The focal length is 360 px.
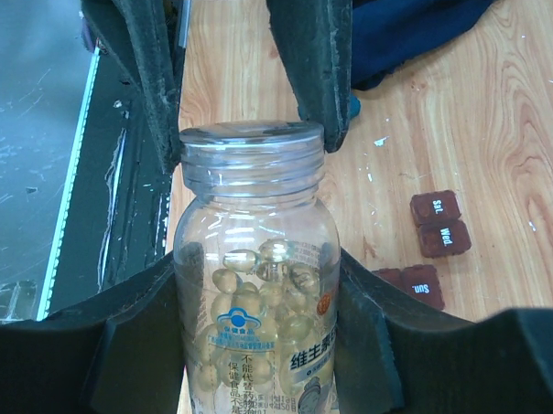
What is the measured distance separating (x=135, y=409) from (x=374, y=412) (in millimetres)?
53

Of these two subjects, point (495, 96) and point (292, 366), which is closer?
point (292, 366)

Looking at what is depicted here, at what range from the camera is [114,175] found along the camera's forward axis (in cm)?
40.1

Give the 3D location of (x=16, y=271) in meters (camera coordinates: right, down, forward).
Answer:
(-0.276, 0.069, 0.377)

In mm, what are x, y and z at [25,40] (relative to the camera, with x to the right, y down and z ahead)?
(-353, -234, 493)

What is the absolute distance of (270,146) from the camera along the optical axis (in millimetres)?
82

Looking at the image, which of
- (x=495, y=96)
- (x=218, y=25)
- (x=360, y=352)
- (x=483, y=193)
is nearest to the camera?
(x=360, y=352)

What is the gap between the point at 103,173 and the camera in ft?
1.323

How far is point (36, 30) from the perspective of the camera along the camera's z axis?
19.60 inches

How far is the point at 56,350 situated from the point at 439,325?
2.45 inches

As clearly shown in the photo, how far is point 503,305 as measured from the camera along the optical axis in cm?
30.5

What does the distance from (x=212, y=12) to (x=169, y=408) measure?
486 millimetres

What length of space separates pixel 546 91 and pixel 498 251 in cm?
18.5

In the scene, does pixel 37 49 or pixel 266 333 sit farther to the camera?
pixel 37 49

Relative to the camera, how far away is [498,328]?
3.8 centimetres

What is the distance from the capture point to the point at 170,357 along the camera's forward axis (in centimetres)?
10.6

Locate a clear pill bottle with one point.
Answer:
(255, 352)

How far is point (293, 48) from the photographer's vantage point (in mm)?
116
